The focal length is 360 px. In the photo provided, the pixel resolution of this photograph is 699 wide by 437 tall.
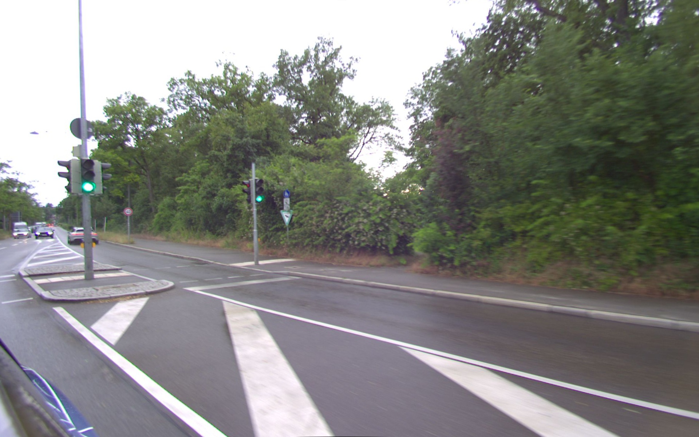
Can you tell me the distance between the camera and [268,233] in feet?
64.8

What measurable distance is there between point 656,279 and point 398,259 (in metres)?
7.23

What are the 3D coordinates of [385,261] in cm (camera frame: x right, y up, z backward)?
(148, -156, -1309)

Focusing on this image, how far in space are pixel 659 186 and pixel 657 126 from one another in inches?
67.2

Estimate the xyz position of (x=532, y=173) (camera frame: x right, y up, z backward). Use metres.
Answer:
(5.22, 1.18, -10.06)

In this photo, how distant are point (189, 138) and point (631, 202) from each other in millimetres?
51395

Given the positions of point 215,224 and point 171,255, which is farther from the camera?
point 215,224

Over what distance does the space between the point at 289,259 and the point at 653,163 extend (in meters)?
12.7

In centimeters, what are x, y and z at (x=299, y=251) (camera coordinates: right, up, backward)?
(-204, -153, -1656)

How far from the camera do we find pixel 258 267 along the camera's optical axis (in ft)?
42.9

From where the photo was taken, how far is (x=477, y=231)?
10.4m

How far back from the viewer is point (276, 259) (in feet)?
52.0

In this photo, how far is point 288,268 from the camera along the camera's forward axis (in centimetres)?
1300

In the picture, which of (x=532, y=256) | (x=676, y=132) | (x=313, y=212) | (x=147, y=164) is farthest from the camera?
(x=147, y=164)

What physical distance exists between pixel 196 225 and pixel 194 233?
0.77 metres

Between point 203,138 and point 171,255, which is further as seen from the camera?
point 203,138

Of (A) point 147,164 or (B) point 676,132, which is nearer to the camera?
(B) point 676,132

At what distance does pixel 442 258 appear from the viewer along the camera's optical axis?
10937mm

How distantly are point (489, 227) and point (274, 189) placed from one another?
10492 mm

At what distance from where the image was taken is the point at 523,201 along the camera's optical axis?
32.8ft

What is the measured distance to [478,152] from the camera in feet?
34.8

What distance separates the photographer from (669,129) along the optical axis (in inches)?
299

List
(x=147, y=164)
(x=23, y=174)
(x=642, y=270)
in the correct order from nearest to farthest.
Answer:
(x=642, y=270) → (x=147, y=164) → (x=23, y=174)
